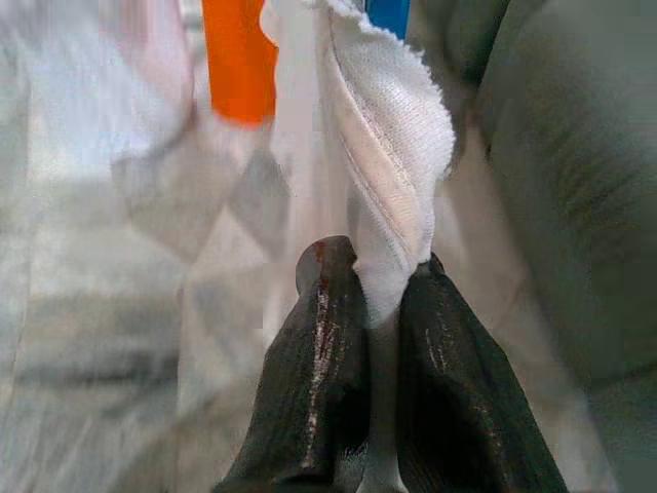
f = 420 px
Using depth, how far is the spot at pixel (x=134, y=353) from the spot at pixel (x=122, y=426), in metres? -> 0.118 m
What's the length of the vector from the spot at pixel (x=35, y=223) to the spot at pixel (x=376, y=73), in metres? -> 0.970 m
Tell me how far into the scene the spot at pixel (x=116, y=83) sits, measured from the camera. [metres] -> 0.775 m
